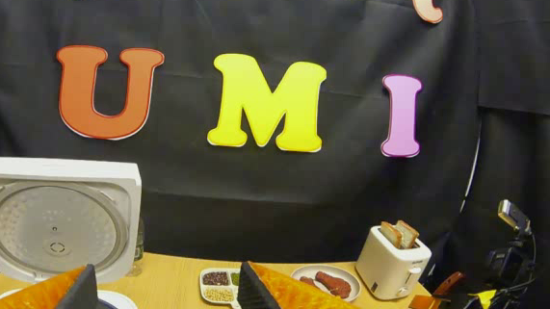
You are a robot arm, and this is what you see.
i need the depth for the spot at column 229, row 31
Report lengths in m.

approx. 0.784 m

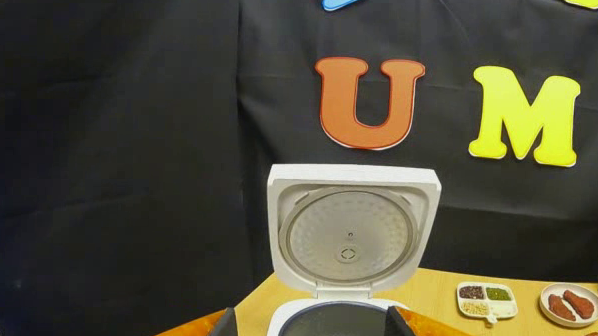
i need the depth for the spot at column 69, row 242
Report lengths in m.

approx. 0.566 m

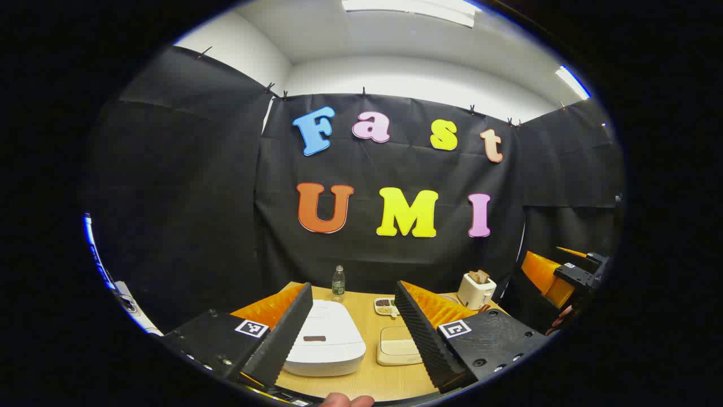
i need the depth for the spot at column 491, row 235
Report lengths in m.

approx. 0.833 m

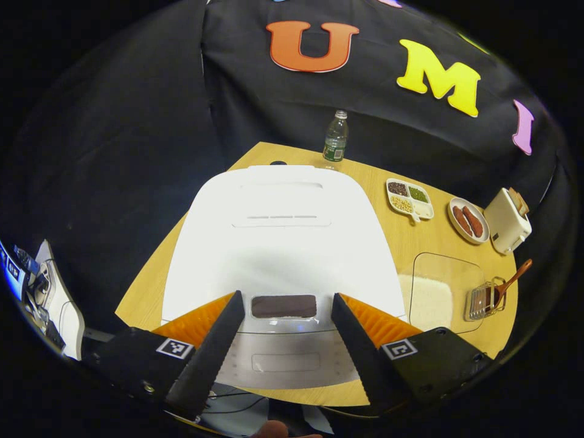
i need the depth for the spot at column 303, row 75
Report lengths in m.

approx. 0.463 m

